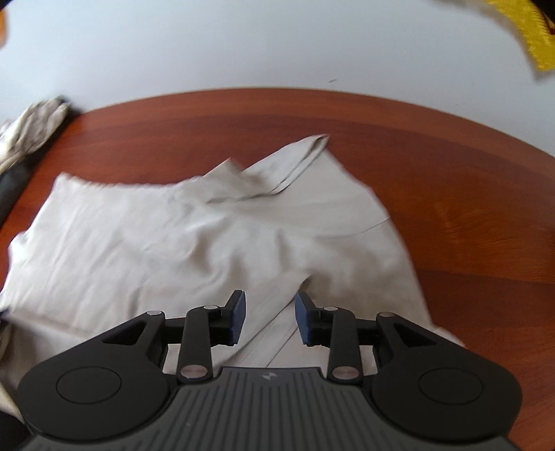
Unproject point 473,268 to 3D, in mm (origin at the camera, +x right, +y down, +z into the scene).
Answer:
(221, 37, 221)

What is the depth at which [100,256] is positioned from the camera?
272 mm

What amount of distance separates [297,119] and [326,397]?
1.272 ft

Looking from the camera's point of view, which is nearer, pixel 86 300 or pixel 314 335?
pixel 314 335

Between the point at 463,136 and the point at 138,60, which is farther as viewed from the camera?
the point at 138,60

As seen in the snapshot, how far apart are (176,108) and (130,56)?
202mm

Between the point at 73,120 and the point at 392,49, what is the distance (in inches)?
33.47

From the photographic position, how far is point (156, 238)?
274 millimetres

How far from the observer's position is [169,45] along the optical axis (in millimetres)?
385

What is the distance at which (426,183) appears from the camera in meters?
0.28

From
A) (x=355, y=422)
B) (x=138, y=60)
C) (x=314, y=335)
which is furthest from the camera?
(x=138, y=60)

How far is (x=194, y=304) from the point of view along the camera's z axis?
23.1 cm

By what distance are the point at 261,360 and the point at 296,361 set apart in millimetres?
29

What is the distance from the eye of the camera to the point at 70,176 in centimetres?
38.5

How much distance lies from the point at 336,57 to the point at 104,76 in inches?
22.04

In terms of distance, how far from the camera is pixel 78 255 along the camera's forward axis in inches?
10.94

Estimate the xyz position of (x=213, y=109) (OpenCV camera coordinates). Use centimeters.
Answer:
(-11.0, -22.7, 41.5)

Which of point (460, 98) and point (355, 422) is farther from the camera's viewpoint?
point (460, 98)

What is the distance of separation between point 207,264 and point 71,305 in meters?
0.20

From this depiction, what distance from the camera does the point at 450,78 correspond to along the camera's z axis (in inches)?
12.32

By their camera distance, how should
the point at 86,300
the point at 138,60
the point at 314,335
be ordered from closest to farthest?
the point at 314,335 < the point at 86,300 < the point at 138,60

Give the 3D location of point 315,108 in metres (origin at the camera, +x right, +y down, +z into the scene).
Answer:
(0.068, -0.210, 0.384)

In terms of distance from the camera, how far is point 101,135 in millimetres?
445
